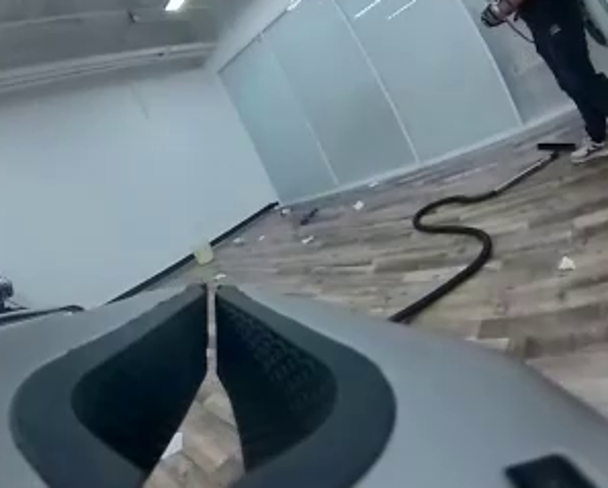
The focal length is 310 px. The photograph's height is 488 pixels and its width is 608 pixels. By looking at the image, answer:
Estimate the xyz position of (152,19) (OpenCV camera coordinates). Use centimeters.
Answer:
(-214.0, -332.0, 339.8)

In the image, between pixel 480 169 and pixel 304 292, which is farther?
pixel 480 169

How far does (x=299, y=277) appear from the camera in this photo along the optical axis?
2.363 m

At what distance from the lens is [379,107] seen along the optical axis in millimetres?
3388

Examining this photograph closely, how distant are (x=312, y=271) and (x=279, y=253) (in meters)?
0.725

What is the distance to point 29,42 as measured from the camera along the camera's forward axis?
2229 millimetres

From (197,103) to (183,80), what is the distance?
1.412 ft

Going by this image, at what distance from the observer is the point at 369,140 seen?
12.061 feet

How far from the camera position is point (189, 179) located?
4.022 m

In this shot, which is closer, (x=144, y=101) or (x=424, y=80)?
(x=424, y=80)

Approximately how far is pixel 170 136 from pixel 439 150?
3.398 metres

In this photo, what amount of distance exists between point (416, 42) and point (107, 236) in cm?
410.6

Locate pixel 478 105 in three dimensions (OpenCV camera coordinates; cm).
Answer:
(181.0, -123.2, 287.6)

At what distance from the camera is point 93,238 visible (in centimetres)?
312.1

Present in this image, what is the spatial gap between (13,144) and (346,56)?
13.488 ft

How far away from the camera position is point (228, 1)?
343.4cm

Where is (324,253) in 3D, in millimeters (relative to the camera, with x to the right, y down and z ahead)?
(163, 74, 2601)

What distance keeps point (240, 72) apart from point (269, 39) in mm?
764

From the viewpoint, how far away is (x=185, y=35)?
3.831m

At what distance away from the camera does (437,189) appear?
277.1 cm

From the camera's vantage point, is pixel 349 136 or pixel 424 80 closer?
pixel 424 80
